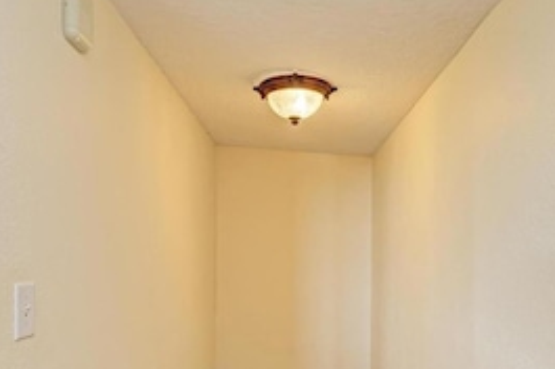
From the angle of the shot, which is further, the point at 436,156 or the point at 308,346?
the point at 308,346

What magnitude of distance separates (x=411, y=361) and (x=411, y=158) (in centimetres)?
93

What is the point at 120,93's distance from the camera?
169cm

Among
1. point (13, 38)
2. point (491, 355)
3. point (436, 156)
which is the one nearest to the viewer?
point (13, 38)

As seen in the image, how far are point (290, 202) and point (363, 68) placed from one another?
163 cm

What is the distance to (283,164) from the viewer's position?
11.8 feet

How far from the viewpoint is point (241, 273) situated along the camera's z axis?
352cm

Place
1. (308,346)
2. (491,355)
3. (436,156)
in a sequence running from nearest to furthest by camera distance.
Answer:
1. (491,355)
2. (436,156)
3. (308,346)

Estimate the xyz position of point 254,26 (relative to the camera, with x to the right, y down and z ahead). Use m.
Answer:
(-0.06, -0.46, 1.74)

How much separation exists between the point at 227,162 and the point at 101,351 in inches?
87.1

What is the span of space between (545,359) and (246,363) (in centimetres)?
256

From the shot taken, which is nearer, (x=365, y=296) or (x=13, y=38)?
(x=13, y=38)

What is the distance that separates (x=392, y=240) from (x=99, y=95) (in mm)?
1835

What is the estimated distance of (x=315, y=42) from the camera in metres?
1.84

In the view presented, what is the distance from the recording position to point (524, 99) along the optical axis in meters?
1.35

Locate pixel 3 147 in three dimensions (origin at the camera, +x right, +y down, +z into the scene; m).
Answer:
(-0.49, -0.06, 1.03)

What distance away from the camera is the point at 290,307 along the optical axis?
3.51 meters

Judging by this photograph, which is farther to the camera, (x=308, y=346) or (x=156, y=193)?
(x=308, y=346)

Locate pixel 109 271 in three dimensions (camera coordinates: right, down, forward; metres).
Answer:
(-0.47, 0.25, 1.55)

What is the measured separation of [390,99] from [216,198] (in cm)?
148

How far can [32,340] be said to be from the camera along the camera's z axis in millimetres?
1084

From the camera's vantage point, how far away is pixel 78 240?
1.34m

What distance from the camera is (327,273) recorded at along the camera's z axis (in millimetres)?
3526
